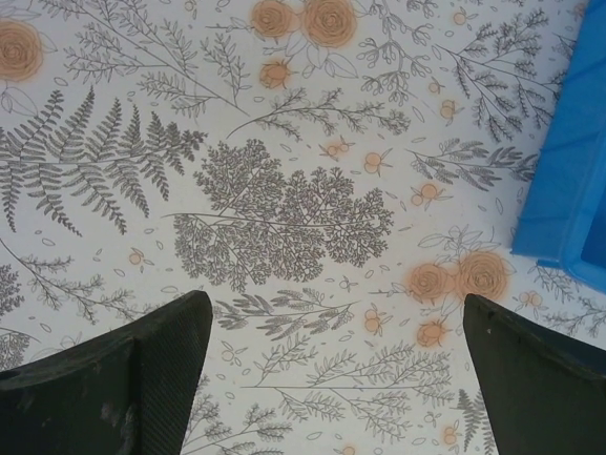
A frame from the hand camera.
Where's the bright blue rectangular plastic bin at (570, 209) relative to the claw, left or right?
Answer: Right.
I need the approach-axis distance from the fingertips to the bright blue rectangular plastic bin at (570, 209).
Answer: 101 millimeters.
